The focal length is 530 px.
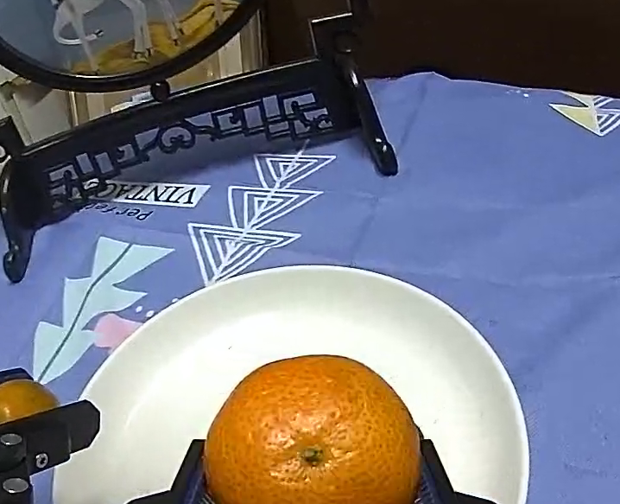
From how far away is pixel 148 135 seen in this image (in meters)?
0.496

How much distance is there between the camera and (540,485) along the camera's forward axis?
242 millimetres

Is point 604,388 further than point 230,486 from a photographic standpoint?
Yes

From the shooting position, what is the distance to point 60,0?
396 millimetres

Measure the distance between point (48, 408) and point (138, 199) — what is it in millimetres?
383

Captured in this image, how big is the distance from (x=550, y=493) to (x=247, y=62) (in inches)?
45.33

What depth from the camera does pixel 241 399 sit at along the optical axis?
0.104 metres

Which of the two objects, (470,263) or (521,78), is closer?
(470,263)

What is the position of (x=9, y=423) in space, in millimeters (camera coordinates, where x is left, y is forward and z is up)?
(96, 144, -52)

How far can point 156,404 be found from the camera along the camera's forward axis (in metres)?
0.314

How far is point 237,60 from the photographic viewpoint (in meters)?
1.203

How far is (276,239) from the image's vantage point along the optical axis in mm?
433

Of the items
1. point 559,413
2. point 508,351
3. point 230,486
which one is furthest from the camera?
point 508,351

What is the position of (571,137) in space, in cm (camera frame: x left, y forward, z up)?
(-26.1, 48.3, 12.2)

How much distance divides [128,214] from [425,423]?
358mm

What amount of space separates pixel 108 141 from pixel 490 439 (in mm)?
428

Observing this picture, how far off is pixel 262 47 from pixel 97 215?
2.717ft

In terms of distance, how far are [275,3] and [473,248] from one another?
98.1cm

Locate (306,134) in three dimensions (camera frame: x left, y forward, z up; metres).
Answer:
(0.004, 0.533, 0.120)

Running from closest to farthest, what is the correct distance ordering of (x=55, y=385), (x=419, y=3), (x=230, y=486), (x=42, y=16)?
(x=230, y=486) → (x=55, y=385) → (x=42, y=16) → (x=419, y=3)

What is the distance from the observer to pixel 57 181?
50.1cm

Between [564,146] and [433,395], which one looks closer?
[433,395]

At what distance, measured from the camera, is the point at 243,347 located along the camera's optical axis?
33.9 centimetres
